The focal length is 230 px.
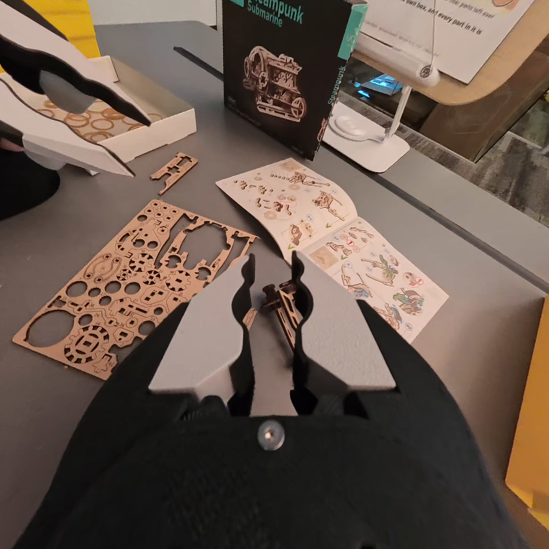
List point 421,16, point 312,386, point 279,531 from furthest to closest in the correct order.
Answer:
point 421,16 → point 312,386 → point 279,531

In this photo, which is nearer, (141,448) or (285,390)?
(141,448)

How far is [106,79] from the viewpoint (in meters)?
0.185

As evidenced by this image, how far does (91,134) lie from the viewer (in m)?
0.312

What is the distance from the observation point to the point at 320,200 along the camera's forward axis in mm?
306

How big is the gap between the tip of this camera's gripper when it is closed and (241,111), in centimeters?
36.8

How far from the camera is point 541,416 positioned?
200mm

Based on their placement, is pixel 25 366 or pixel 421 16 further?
pixel 421 16

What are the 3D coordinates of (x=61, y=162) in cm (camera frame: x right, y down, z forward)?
(-17.1, -9.0, 18.5)

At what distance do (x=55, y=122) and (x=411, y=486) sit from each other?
0.836 feet

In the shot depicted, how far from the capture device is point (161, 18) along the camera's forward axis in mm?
2259

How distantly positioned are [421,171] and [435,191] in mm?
56

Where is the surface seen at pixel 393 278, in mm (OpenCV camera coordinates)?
(145, 5, 282)

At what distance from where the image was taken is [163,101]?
36.1 centimetres

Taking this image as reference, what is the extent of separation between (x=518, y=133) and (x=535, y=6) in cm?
389.8

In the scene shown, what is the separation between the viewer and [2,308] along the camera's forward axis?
188mm

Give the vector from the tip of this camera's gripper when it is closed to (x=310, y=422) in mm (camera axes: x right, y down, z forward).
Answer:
(10, 47, -101)

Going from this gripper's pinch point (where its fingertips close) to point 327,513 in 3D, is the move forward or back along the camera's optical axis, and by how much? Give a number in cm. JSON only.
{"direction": "back", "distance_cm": 11.3}

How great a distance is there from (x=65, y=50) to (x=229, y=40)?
256 mm

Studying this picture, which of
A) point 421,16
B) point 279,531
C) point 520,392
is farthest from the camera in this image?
point 421,16

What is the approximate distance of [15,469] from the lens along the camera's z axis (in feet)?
0.471

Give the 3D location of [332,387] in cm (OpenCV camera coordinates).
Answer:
(1.7, 3.2, 6.5)

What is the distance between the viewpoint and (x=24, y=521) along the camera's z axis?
0.440 ft

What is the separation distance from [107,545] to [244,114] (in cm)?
48.5

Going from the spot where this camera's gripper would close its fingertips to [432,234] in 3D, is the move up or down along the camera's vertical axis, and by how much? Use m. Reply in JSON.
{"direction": "up", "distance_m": 0.045}

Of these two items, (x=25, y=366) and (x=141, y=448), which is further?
(x=25, y=366)

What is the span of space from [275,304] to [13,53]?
257 millimetres
